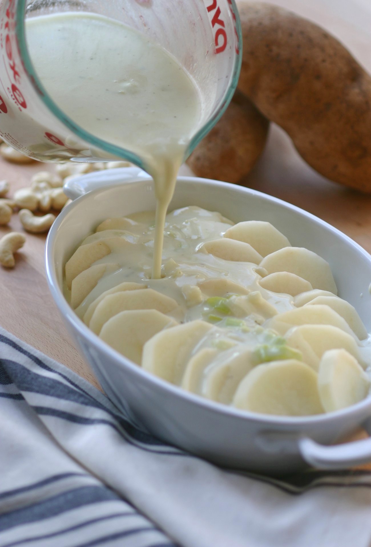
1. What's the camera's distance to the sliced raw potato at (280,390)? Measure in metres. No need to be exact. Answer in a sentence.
The range from the camera to the sliced raw potato at (280,390) is 0.47 metres.
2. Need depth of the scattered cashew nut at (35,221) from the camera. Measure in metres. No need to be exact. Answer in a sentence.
The scattered cashew nut at (35,221) appears at a camera distance of 0.69 metres.
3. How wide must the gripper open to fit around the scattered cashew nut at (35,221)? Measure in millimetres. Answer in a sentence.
In reality, the scattered cashew nut at (35,221) is 13 millimetres wide.
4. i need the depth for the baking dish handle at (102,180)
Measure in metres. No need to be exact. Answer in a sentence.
The range from the camera to the baking dish handle at (102,180) is 0.61 metres.
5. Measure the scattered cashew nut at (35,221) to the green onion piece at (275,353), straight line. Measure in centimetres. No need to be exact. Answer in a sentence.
The real-world distance between the scattered cashew nut at (35,221) and the green onion piece at (275,353) is approximately 28 centimetres.
